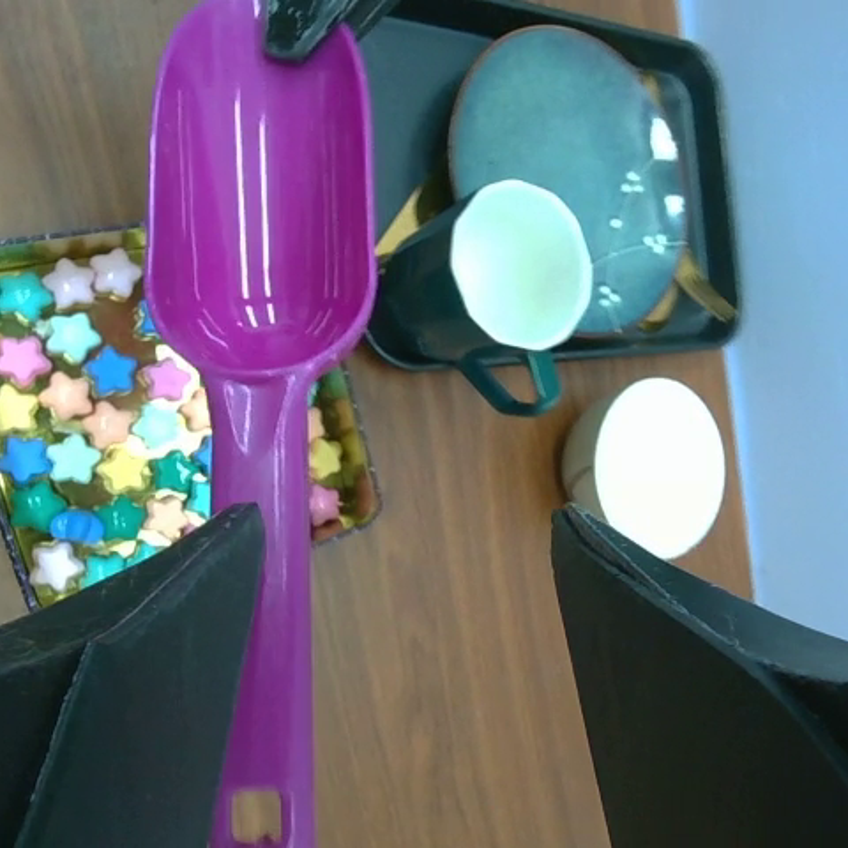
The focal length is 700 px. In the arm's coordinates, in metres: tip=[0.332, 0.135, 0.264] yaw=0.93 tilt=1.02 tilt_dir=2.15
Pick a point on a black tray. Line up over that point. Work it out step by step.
Black tray: at (421, 52)
Spot straight below the gripper: (182, 488)
Gap right in the picture ≈ 0.146 m
Gap up in the picture ≈ 0.280 m
Picture right, in the arm's axes = (cos(yaw), sin(yaw)) = (cos(0.93), sin(0.93)) = (0.598, 0.802)
Picture up, in the arm's axes = (-sin(yaw), cos(yaw)) = (-0.802, 0.598)
Move = gap right × picture right + gap up × picture up = 0.146 × (0.598, 0.802) + 0.280 × (-0.802, 0.598) = (-0.137, 0.285) m
New position = tip + move = (0.332, 0.135) + (-0.137, 0.285) = (0.195, 0.420) m
Length of the move = √((-0.137)² + 0.285²) = 0.316 m
Lined up before moving (within 0.02 m)? 0.316 ≥ 0.02, so no
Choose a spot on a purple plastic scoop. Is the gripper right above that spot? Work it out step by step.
Purple plastic scoop: at (260, 281)
Spot straight below the gripper: (182, 488)
Gap right in the picture ≈ -0.016 m (measured in the arm's xy plane; from this camera angle, the point appears right of the landing spot)
Gap up in the picture ≈ 0.062 m
Picture right, in the arm's axes = (cos(yaw), sin(yaw)) = (cos(0.93), sin(0.93)) = (0.598, 0.802)
Picture up, in the arm's axes = (-sin(yaw), cos(yaw)) = (-0.802, 0.598)
Move = gap right × picture right + gap up × picture up = -0.016 × (0.598, 0.802) + 0.062 × (-0.802, 0.598) = (-0.059, 0.024) m
New position = tip + move = (0.332, 0.135) + (-0.059, 0.024) = (0.273, 0.159) m
Length of the move = √((-0.059)² + 0.024²) = 0.064 m
Lined up (within 0.02 m)? 0.064 ≥ 0.02, so no
